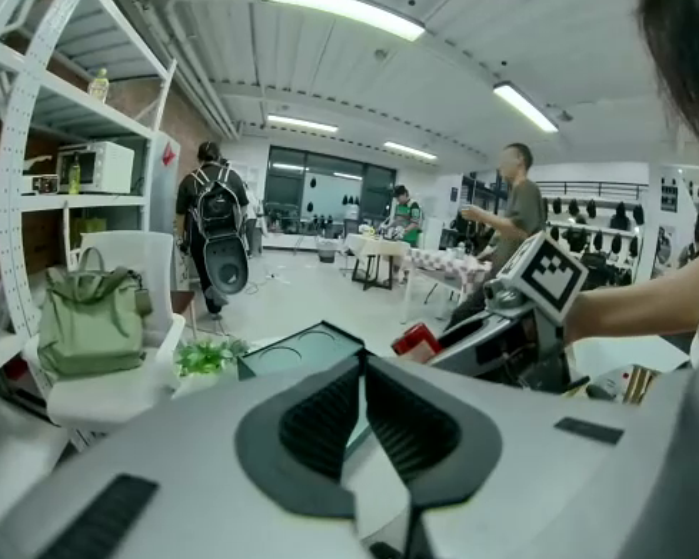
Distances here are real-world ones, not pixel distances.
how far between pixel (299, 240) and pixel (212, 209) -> 10.4 feet.
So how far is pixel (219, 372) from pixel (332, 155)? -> 15.3 feet.
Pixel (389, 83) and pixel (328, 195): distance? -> 8.4 feet.
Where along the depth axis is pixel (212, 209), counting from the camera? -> 4.7 feet.
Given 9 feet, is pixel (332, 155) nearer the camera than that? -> Nope.
